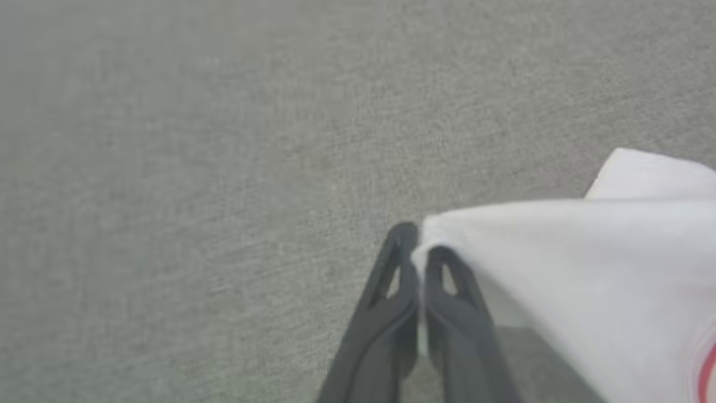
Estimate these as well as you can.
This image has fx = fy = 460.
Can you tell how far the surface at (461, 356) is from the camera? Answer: 2.7 in.
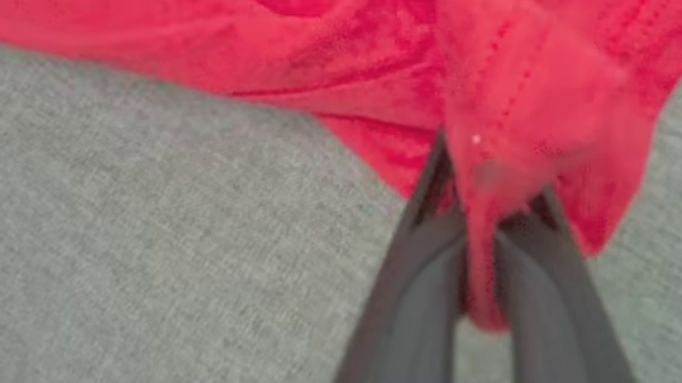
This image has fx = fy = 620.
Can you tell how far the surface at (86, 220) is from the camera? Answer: 6.3 in.
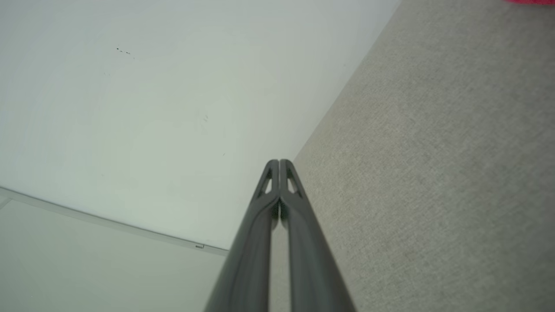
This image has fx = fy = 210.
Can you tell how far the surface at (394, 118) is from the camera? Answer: 8.8 in.
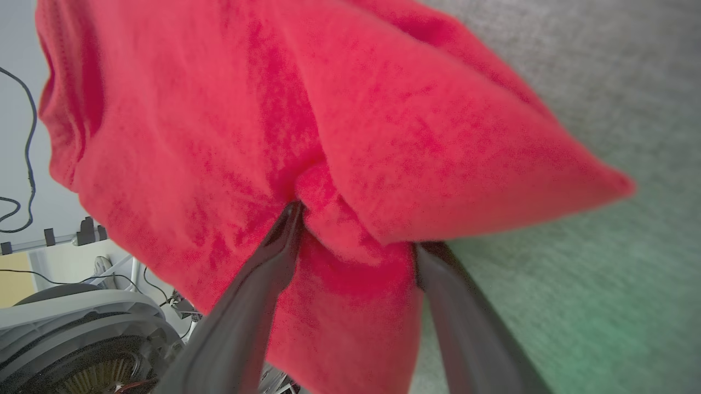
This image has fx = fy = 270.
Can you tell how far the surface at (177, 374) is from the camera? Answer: 2.1 in.
